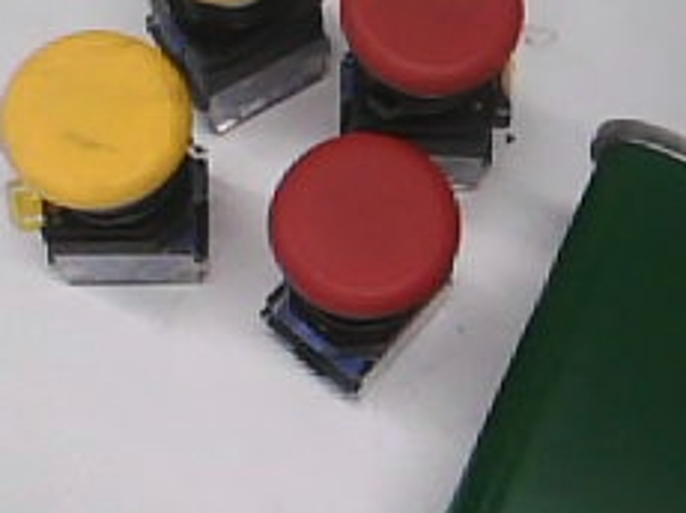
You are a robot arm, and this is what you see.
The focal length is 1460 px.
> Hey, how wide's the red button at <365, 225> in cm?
The red button at <365, 225> is roughly 3.7 cm across.
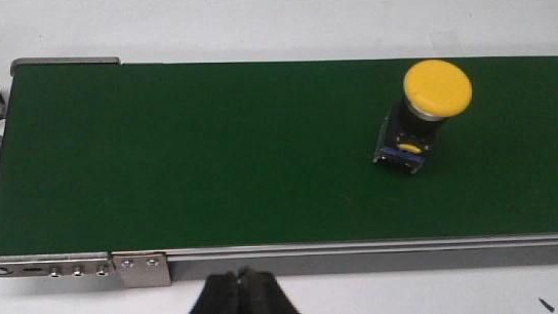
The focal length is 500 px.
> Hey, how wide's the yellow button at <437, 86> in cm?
The yellow button at <437, 86> is roughly 3.8 cm across.
